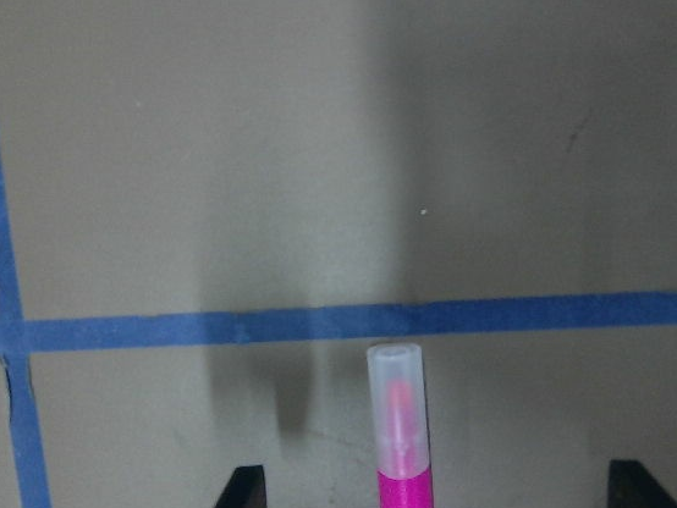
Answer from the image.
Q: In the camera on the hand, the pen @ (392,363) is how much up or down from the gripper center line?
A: 0.031 m up.
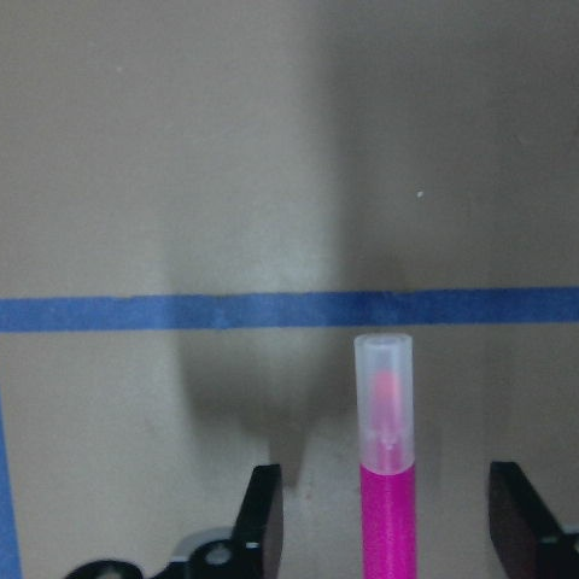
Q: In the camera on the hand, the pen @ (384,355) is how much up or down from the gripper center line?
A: 0.041 m up.
